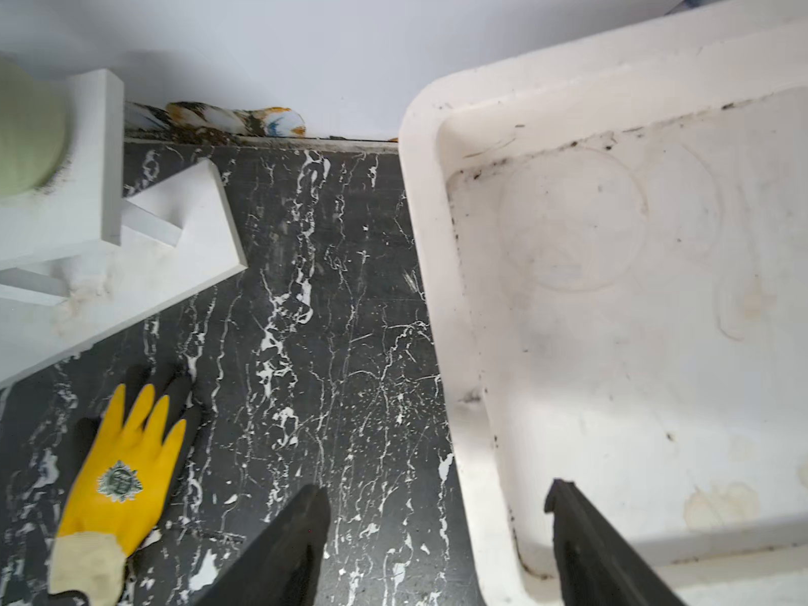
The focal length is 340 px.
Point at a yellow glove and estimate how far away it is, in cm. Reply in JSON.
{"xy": [118, 497], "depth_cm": 37.1}
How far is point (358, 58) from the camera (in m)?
0.333
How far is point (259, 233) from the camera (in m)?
0.436
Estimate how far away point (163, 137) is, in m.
0.472
